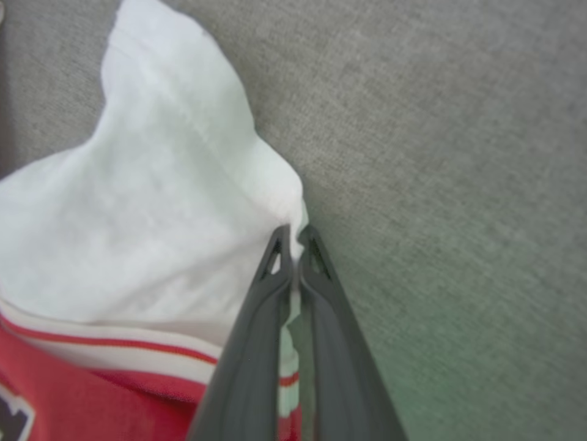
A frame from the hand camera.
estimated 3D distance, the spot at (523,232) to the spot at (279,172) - 0.073 metres
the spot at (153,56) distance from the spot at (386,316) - 0.107 metres
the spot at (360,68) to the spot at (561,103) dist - 0.056 metres
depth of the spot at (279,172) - 0.092 metres
